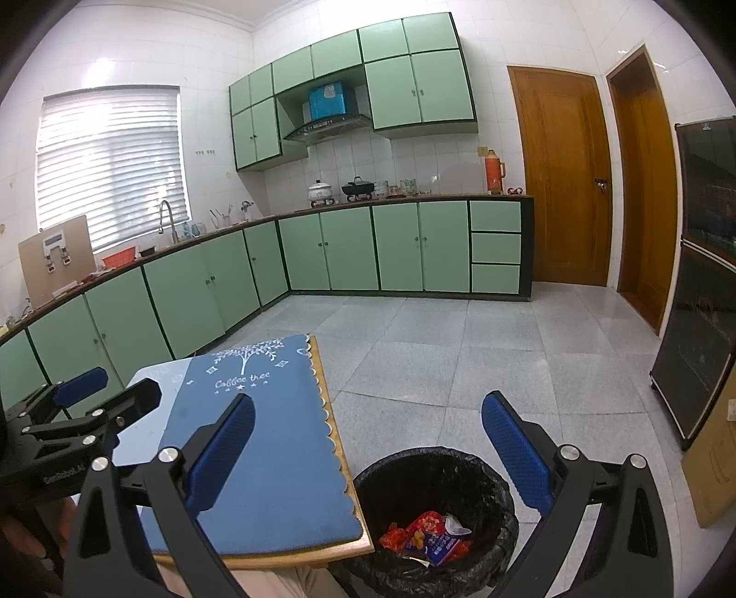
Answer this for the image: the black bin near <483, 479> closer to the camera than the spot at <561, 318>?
yes

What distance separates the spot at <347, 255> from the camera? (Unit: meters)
2.33 m

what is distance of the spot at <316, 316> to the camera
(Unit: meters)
2.17 m

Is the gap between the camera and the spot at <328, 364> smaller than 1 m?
no

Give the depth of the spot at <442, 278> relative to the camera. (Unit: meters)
2.10 m

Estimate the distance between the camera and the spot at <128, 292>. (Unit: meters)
1.22 m

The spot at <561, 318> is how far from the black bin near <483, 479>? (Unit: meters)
1.59 m

